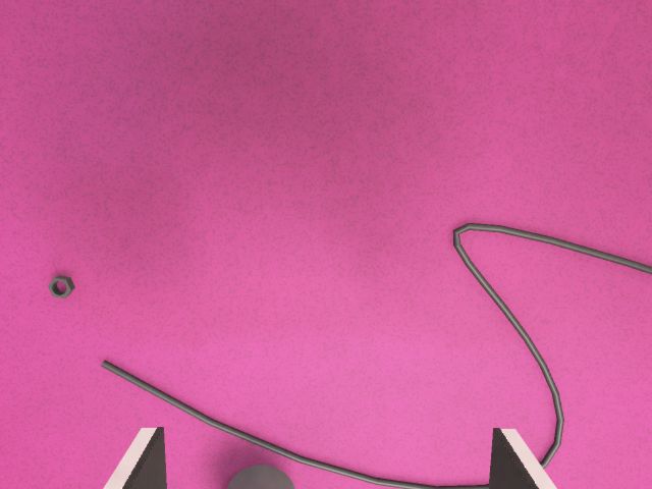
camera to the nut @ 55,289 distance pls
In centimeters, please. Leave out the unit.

25.0

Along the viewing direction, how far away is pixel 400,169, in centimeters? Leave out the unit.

24.6

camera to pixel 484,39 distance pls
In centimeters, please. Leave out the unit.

23.5

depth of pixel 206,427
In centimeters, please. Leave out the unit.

26.9

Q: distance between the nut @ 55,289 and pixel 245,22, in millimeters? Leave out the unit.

156

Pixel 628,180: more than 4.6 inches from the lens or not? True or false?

True.

